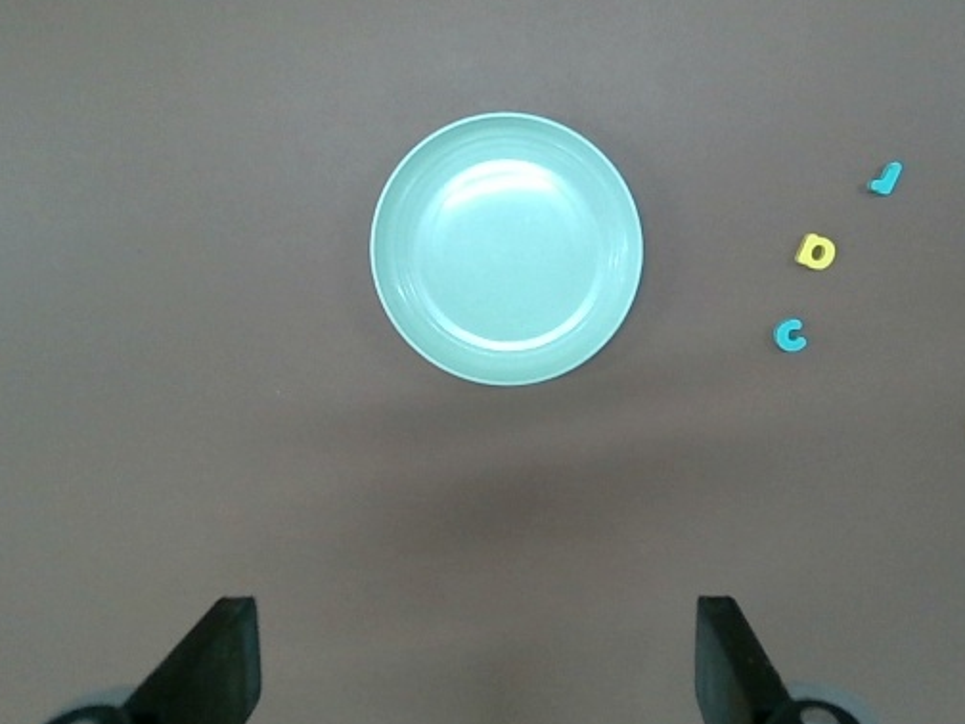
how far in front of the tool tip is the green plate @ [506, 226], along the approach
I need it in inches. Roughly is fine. about 16 inches
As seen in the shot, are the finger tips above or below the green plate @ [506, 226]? below
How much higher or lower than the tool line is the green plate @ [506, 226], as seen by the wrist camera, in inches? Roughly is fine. 4 inches up
